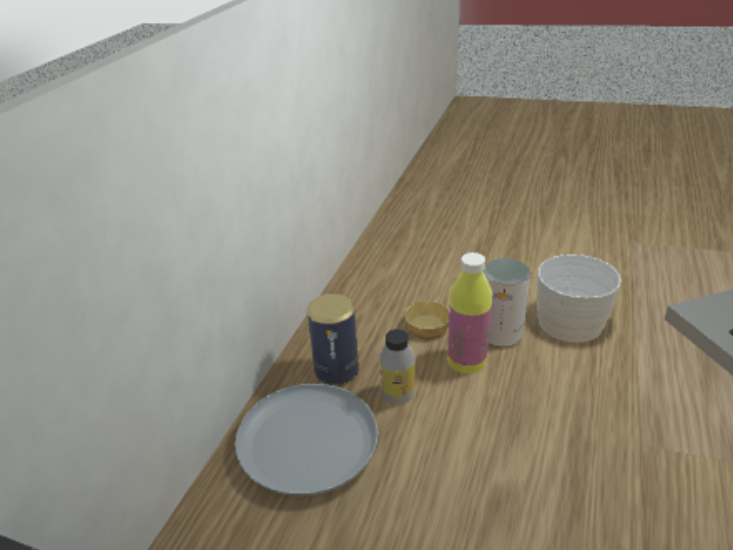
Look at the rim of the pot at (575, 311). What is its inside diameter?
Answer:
~11.1 centimeters
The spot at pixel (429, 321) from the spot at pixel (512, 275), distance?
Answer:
~17.1 centimeters
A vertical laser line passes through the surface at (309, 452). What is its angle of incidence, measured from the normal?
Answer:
~0 deg
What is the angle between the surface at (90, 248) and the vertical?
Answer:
~0 deg
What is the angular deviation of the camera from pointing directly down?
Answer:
~56 deg
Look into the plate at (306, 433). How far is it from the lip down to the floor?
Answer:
~1.7 centimeters
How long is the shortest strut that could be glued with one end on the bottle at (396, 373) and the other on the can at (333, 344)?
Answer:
~4.4 centimeters
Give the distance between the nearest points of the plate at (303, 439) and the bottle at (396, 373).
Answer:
~3.6 centimeters
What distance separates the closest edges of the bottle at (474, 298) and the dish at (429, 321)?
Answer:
~3.1 centimeters
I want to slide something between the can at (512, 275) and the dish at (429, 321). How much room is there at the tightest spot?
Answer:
~4.3 centimeters
